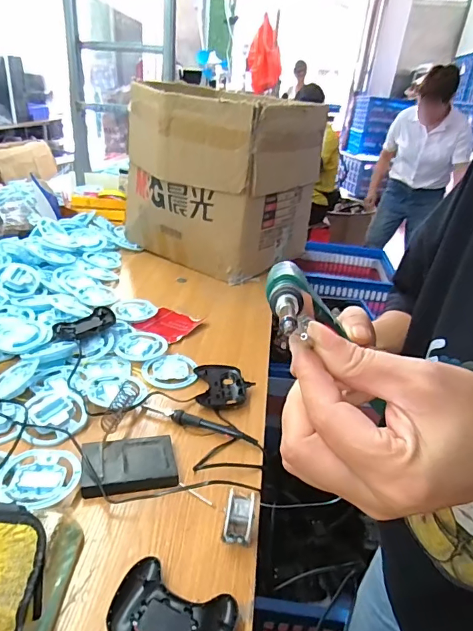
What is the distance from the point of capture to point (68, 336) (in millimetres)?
812

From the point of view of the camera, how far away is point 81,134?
1626 millimetres

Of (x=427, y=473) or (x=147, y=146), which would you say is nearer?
(x=427, y=473)

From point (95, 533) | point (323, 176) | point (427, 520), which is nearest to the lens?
point (427, 520)

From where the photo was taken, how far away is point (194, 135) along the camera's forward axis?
1.102 meters

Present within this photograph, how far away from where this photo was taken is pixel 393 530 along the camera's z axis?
0.491 metres

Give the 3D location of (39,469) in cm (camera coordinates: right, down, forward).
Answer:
(-27.1, 21.0, 56.5)

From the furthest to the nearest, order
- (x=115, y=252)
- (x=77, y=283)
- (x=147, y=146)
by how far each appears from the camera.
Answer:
(x=115, y=252) > (x=147, y=146) > (x=77, y=283)

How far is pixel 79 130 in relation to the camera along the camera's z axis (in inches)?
64.12

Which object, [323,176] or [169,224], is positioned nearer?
[169,224]

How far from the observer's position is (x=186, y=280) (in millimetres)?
1244

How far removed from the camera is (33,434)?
24.72 inches

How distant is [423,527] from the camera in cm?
39.9

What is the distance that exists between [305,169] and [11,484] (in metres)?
1.127

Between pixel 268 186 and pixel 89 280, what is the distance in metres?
0.521

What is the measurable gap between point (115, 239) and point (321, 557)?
111.7 cm

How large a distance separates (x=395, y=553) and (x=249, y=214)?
0.873 metres

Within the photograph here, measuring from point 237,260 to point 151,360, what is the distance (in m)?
0.480

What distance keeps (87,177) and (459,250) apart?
1.556 metres

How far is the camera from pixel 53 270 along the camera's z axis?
112.3 cm

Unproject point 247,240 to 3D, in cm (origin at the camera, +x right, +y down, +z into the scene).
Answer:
(2.8, -20.1, 120.8)

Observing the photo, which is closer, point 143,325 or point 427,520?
point 427,520

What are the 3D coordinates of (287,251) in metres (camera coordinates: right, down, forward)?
(0.156, -0.195, 1.391)
